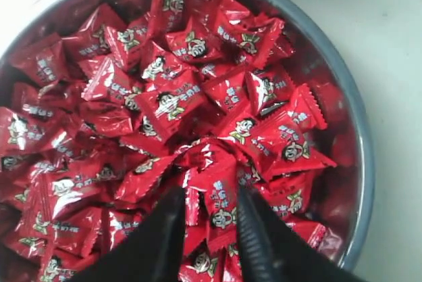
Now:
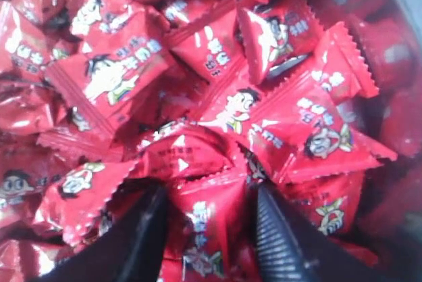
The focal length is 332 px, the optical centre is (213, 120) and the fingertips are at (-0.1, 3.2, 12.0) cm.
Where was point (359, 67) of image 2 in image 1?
[316, 111]
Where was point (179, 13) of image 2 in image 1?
[210, 71]
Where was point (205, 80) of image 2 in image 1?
[223, 111]
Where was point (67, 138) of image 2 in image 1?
[137, 140]
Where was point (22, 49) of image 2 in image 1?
[115, 85]
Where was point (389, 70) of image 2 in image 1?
[333, 114]
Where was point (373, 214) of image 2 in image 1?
[325, 205]
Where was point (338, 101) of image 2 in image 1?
[303, 131]
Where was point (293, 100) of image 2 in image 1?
[276, 126]
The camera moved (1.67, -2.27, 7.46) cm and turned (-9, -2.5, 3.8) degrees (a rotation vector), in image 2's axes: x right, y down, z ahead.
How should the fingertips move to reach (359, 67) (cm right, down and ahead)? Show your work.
In image 1: (316, 111)
Lens distortion: small
Without the rotation = (316, 111) rotated by (9, 2.5, -3.8) degrees = (332, 50)
Shift in x = 332 − 359 = -27 px
Pixels from centre = 332 − 213 = 119 px
Depth = (focal length × move right − pixels from centre × move ahead) / shift = (332 × 1.67 − 119 × 7.46) / (-27) = (554.44 − 887.74) / (-27) = -333.3 / (-27) = 12.3 cm
Right of the camera = (x − centre x) × depth / focal length = (359 − 213) × 12.3 / 332 = 5.4 cm
Down from the camera = (y − centre y) × depth / focal length = (67 − 120) × 12.3 / 332 = -2.0 cm
From the fingertips = (right, down, depth) − fingertips = (5.4, -2.0, 12.3) − (-0.1, 3.2, 12.0) = (5.5, -5.2, 0.3) cm
Between the fingers? no
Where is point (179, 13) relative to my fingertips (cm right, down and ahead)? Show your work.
In image 1: (210, 71)
Lens distortion: small
Without the rotation = (210, 71) rotated by (9, 2.5, -3.8) degrees = (220, 16)
Shift in x = 220 − 179 = 41 px
Pixels from centre = 220 − 213 = 7 px
Depth = (focal length × move right − pixels from centre × move ahead) / shift = (332 × 1.67 − 7 × 7.46) / 41 = (554.44 − 52.22) / 41 = 502.22 / 41 = 12.2 cm
Right of the camera = (x − centre x) × depth / focal length = (179 − 213) × 12.2 / 332 = -1.2 cm
Down from the camera = (y − centre y) × depth / focal length = (13 − 120) × 12.2 / 332 = -3.9 cm
From the fingertips = (right, down, depth) − fingertips = (-1.2, -3.9, 12.2) − (-0.1, 3.2, 12.0) = (-1.1, -7.1, 0.2) cm
Between the fingers? no
